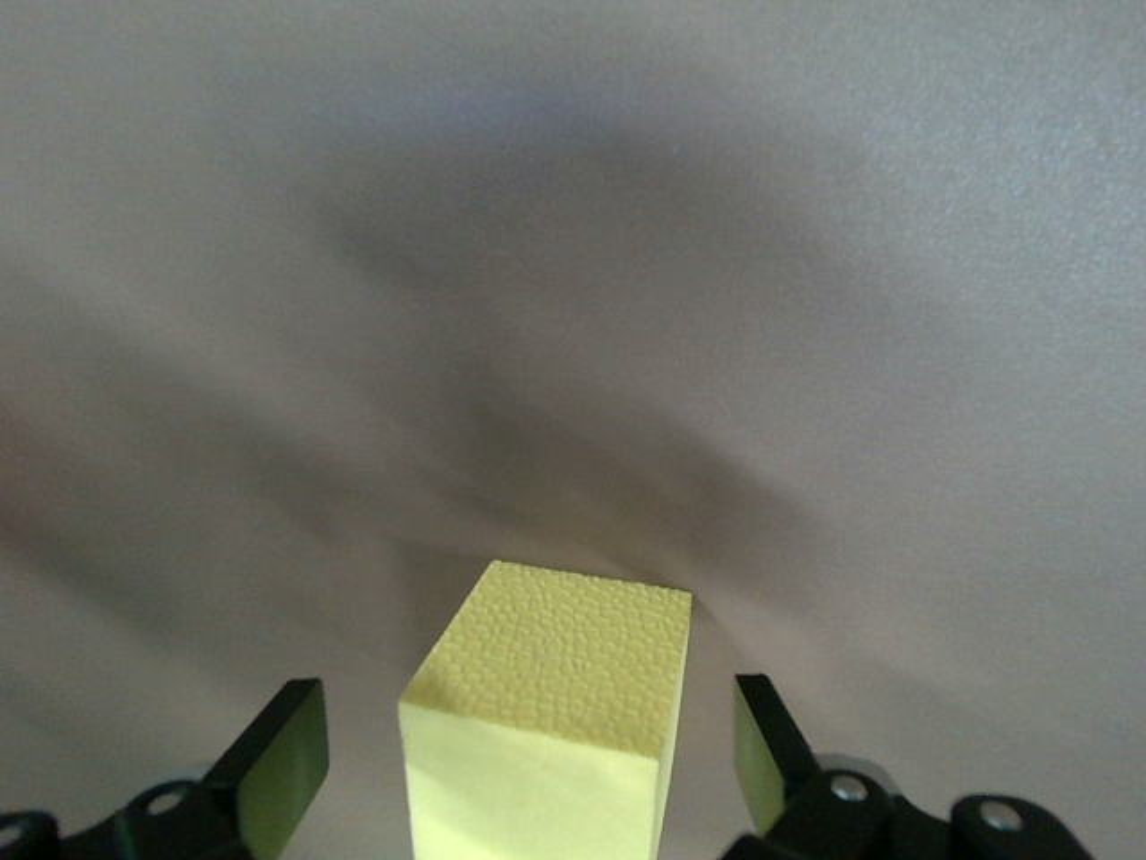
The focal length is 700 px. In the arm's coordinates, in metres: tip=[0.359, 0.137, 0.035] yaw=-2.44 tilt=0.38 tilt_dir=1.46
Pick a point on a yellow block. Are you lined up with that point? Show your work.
Yellow block: pixel (552, 717)
Going straight down, the gripper lands at: (531, 685)
Error right in the image ≈ 0.009 m
Error up in the image ≈ 0.004 m
Image right, in the arm's axes = (cos(yaw), sin(yaw)) = (cos(-2.44), sin(-2.44)) = (-0.764, -0.645)
Image up, in the arm's axes = (-sin(yaw), cos(yaw)) = (0.645, -0.764)
Move = error right · image right + error up · image up = 0.009 · (-0.764, -0.645) + 0.004 · (0.645, -0.764) = (-0.004, -0.009) m
Target = tip + move = (0.359, 0.137) + (-0.004, -0.009) = (0.355, 0.128) m
Length of the move = √((-0.004)² + (-0.009)²) = 0.010 m
Lined up (within 0.02 m)? 0.010 < 0.02, so yes
